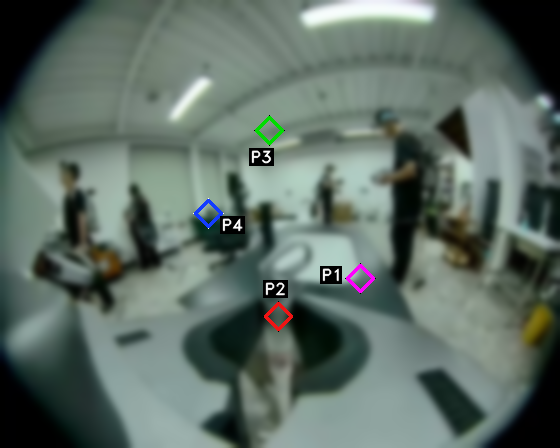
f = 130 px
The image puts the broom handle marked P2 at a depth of 0.1 metres.
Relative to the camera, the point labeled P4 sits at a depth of 3.8 metres.
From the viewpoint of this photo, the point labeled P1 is 0.3 metres away.
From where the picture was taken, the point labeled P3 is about 3.2 metres away.
